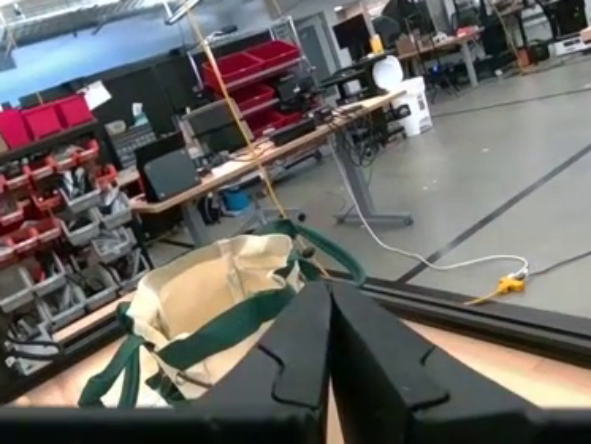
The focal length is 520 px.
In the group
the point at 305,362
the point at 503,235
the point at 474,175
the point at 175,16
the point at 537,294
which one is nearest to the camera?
the point at 305,362

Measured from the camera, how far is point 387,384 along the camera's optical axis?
65 millimetres

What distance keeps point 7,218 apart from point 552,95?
4.96 metres

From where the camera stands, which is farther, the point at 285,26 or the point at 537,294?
the point at 285,26

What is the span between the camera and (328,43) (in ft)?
18.98

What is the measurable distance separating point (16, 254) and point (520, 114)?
4405 mm

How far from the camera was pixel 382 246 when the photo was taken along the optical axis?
10.091 feet

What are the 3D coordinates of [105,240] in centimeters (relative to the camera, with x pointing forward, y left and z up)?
(231.7, 87.8, -8.4)

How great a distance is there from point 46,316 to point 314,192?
115.53 inches

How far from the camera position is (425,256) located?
8.990 feet

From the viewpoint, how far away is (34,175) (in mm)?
2172

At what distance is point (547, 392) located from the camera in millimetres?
363

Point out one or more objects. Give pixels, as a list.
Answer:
- bag (209, 314)

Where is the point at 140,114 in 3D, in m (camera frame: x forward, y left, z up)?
(4.989, 1.546, 1.062)

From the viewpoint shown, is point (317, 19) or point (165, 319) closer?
point (165, 319)

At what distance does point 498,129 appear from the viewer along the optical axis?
4621mm

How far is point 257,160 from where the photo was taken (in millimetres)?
2634

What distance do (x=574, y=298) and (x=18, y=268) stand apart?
7.409 feet
